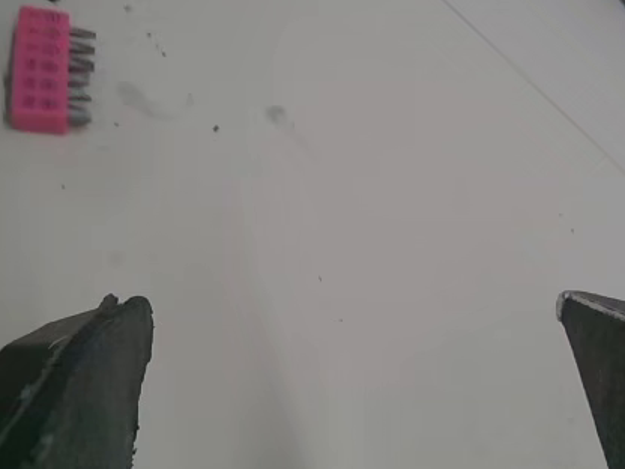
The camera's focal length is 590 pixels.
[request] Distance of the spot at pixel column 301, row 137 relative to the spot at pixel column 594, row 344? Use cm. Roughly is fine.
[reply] approx. 15 centimeters
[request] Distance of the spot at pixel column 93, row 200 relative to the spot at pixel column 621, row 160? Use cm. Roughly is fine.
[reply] approx. 25 centimeters
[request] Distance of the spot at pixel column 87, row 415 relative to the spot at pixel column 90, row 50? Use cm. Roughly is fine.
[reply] approx. 16 centimeters
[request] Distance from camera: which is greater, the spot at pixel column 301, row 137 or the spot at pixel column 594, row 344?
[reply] the spot at pixel column 301, row 137
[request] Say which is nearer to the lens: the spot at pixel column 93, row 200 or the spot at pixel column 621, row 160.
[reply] the spot at pixel column 93, row 200
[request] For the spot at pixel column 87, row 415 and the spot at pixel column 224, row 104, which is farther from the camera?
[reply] the spot at pixel column 224, row 104
